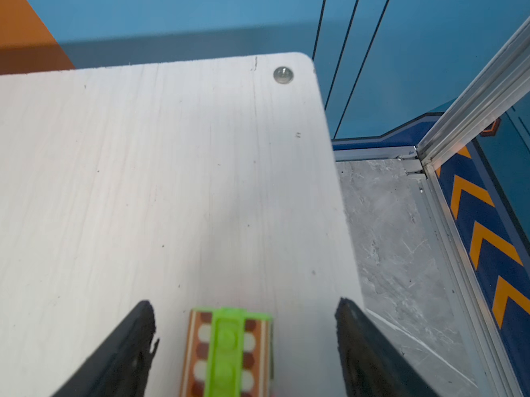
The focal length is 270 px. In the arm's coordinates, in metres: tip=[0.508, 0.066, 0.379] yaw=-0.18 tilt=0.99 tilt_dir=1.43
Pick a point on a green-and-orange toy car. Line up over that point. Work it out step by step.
Green-and-orange toy car: pixel (226, 356)
Spot straight below the gripper: (241, 313)
Gap right in the picture ≈ -0.003 m
Gap up in the picture ≈ -0.011 m
Picture right, in the arm's axes = (cos(yaw), sin(yaw)) = (cos(-0.18), sin(-0.18)) = (0.984, -0.179)
Picture up, in the arm's axes = (-sin(yaw), cos(yaw)) = (0.179, 0.984)
Move = gap right * picture right + gap up * picture up = -0.003 * (0.984, -0.179) + (-0.011) * (0.179, 0.984) = (-0.005, -0.010) m
Goal = tip + move = (0.508, 0.066) + (-0.005, -0.010) = (0.503, 0.056) m
Length of the move = sqrt((-0.005)^2 + (-0.010)^2) = 0.011 m
Lined up before the move (within 0.02 m)? 0.011 < 0.02, so yes
